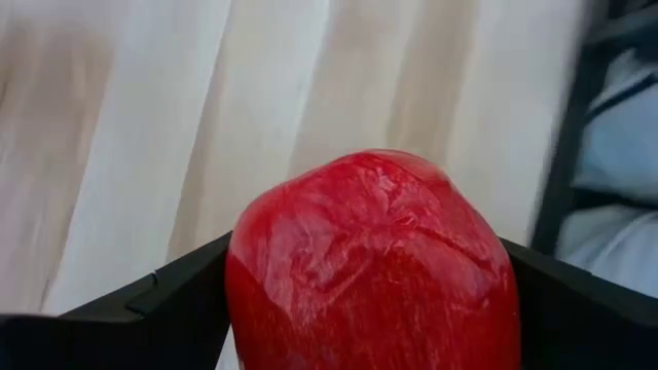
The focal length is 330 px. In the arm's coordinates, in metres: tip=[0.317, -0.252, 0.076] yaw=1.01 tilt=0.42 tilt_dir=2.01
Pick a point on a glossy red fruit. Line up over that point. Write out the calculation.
Glossy red fruit: pixel (371, 286)
Going straight down, the gripper lands at: (362, 246)
Offset right in the image ~ -0.013 m (measured parallel to the ground, though from here the point appears right of the landing spot)
Offset up in the image ~ -0.001 m
Image right, in the arm's axes = (cos(yaw), sin(yaw)) = (cos(1.01), sin(1.01)) = (0.532, 0.847)
Image up, in the arm's axes = (-sin(yaw), cos(yaw)) = (-0.847, 0.532)
Move = offset right * image right + offset up * image up = -0.013 * (0.532, 0.847) + (-0.001) * (-0.847, 0.532) = (-0.006, -0.012) m
Target = tip + move = (0.317, -0.252) + (-0.006, -0.012) = (0.311, -0.264) m
Distance to move = sqrt((-0.006)**2 + (-0.012)**2) = 0.013 m
Lined up before the move (within 0.02 m)? 0.013 < 0.02, so yes
